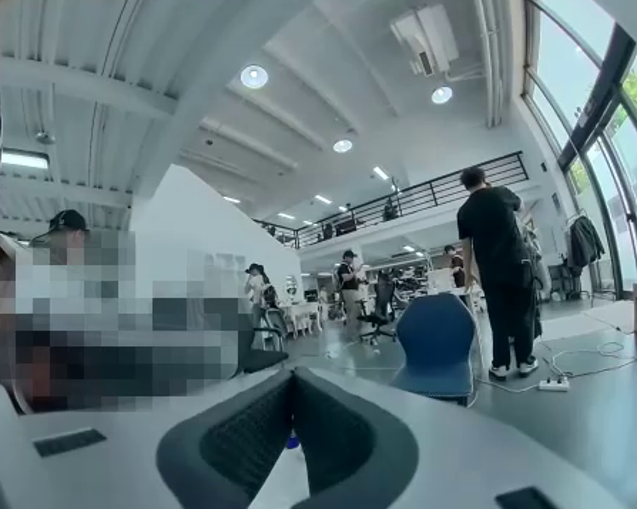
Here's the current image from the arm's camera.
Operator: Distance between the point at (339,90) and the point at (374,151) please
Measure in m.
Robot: 2.3 meters
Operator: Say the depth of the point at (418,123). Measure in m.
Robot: 5.5 meters
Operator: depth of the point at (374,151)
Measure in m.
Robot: 6.5 meters
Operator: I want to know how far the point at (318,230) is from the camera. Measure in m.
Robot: 8.2 meters
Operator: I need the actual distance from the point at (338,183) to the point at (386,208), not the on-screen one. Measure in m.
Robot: 1.9 meters
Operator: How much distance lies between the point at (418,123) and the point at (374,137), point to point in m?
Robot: 1.4 meters
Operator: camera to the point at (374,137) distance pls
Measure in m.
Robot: 6.4 meters
